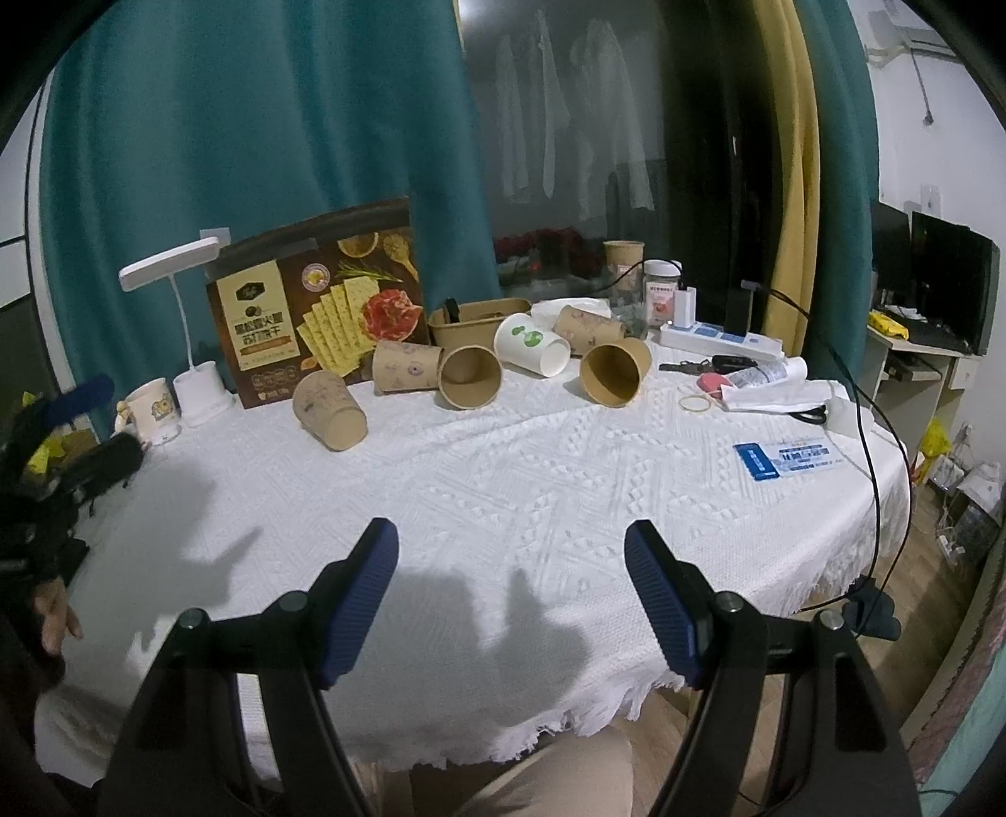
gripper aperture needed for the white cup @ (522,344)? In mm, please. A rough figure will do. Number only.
55
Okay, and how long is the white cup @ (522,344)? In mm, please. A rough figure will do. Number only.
102
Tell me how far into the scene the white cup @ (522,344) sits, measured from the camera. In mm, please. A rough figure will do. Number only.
484
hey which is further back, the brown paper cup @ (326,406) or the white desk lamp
white desk lamp
